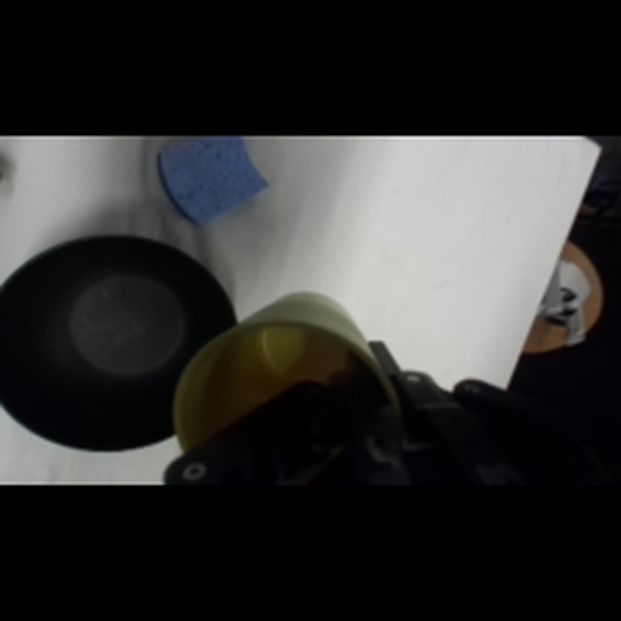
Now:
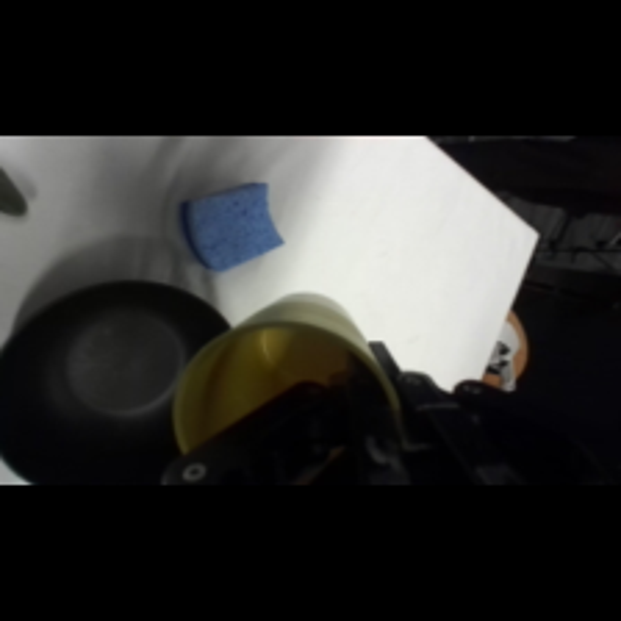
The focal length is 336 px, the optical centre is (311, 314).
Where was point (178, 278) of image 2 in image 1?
[168, 234]
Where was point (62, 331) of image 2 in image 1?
[59, 294]
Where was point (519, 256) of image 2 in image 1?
[573, 183]
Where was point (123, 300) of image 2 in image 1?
[111, 260]
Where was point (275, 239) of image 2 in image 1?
[258, 182]
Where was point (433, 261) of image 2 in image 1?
[459, 198]
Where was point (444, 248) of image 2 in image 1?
[472, 181]
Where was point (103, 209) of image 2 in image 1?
[81, 169]
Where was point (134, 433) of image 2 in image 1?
[144, 391]
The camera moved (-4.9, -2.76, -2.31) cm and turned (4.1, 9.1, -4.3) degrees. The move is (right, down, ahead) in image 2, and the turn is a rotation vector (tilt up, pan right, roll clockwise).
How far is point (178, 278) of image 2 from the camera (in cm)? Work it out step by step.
In image 1: (168, 234)
Lens distortion: small
Without the rotation = (168, 234) rotated by (-4.1, -9.1, 4.3) degrees = (109, 240)
Shift in x = 109 - 178 = -69 px
Pixels from centre = 109 - 311 = -202 px
Depth = (focal length * move right - pixels from centre * move ahead) / shift = (336 * (-4.9) - (-202) * (-2.31)) / (-69) = (-1646.4 - 466.62) / (-69) = -2113.02 / (-69) = 30.6 cm
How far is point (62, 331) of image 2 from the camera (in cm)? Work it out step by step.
In image 1: (59, 294)
Lens distortion: small
Without the rotation = (59, 294) rotated by (-4.1, -9.1, 4.3) degrees = (-33, 293)
Shift in x = -33 - 62 = -95 px
Pixels from centre = -33 - 311 = -344 px
Depth = (focal length * move right - pixels from centre * move ahead) / shift = (336 * (-4.9) - (-344) * (-2.31)) / (-95) = (-1646.4 - 794.64) / (-95) = -2441.04 / (-95) = 25.7 cm
